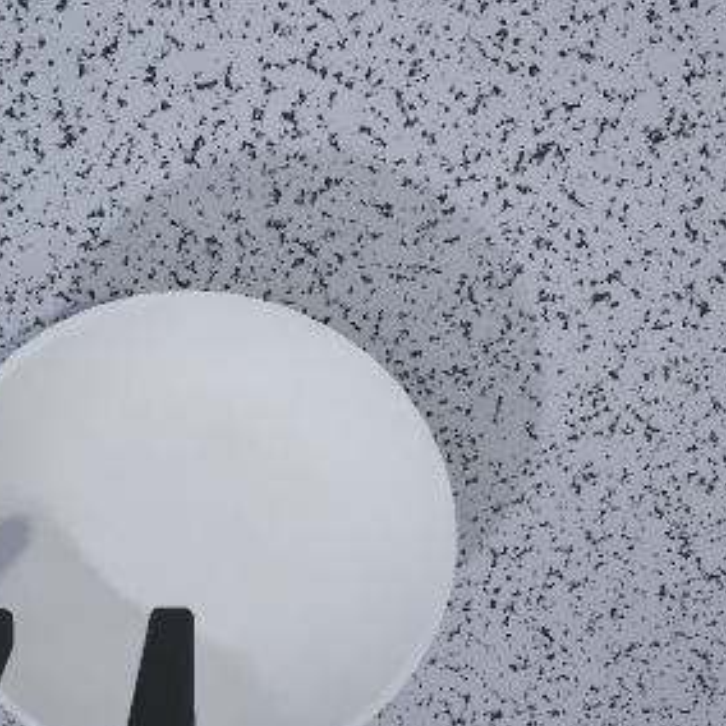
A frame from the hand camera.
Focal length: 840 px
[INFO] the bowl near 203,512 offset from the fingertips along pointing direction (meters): 0.098
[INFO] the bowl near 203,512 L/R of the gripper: right
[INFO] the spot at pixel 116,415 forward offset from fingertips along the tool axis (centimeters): 9.8
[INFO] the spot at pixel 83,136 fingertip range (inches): 5.0
